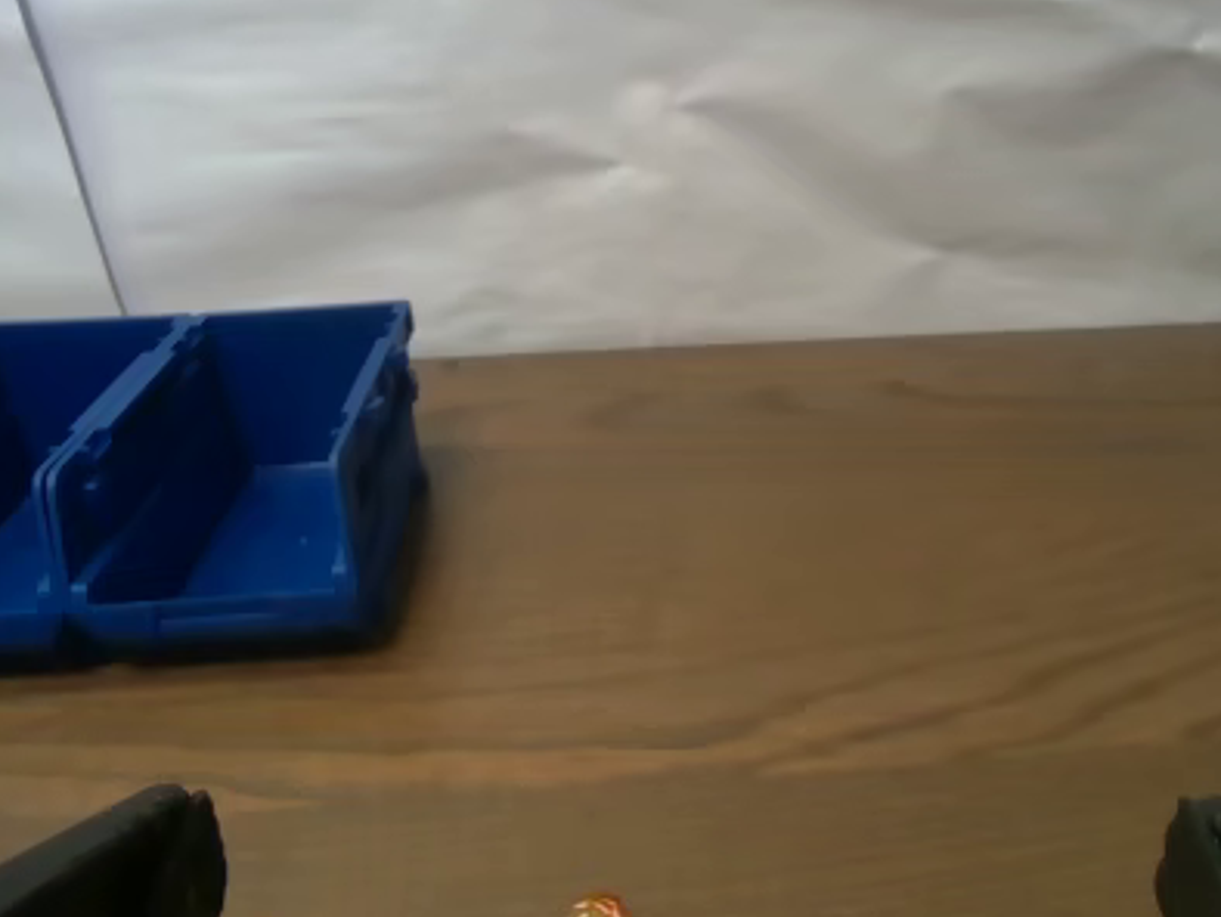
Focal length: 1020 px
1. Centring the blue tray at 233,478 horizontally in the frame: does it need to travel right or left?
Right
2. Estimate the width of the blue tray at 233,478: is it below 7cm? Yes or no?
No
